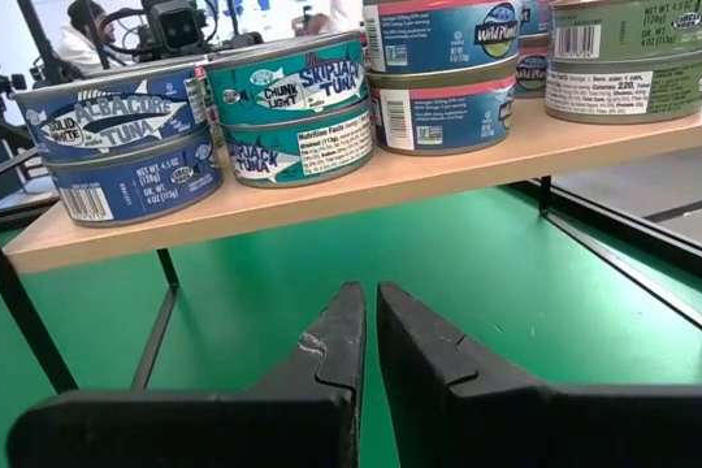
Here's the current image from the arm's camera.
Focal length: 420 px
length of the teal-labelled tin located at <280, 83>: 8 cm.
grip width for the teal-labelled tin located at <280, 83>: 3 cm.
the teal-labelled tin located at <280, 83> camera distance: 20 cm.
